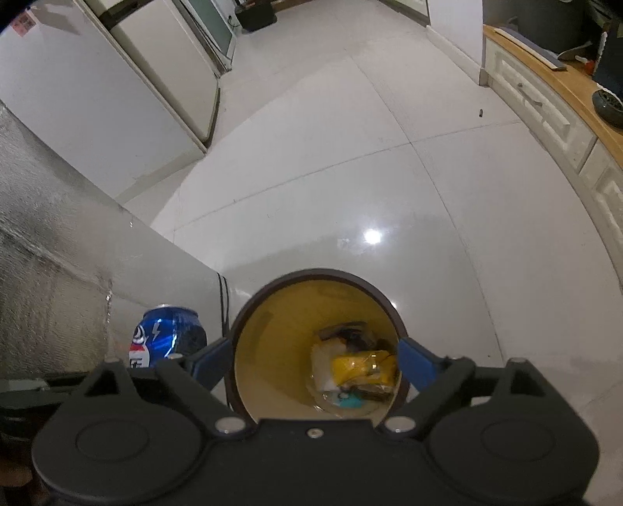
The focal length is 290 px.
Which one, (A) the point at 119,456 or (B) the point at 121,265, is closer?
(A) the point at 119,456

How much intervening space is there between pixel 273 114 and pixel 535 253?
962 millimetres

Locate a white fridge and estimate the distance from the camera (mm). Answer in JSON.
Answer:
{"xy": [97, 97], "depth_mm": 614}

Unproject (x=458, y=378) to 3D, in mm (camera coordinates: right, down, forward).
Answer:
(41, 32, 74)

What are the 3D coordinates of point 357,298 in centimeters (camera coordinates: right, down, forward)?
(5.5, 4.0, 41.1)

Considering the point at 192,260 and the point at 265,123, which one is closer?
the point at 192,260

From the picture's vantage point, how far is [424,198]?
66.4 centimetres

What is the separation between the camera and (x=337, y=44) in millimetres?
1095

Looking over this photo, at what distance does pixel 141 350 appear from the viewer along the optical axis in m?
0.189

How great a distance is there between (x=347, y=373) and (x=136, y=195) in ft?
3.790

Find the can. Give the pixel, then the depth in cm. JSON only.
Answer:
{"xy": [168, 335], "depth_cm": 19.9}

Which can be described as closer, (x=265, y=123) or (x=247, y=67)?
(x=265, y=123)

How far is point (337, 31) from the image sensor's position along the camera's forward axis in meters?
1.164

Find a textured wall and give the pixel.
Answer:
(39, 233)

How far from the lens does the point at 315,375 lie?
20.90 inches

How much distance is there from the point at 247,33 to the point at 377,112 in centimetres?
157.6

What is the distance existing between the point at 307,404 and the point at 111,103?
1.062 metres

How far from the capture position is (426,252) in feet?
2.017

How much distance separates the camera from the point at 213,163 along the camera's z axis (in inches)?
37.55

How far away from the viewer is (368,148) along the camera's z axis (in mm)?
770
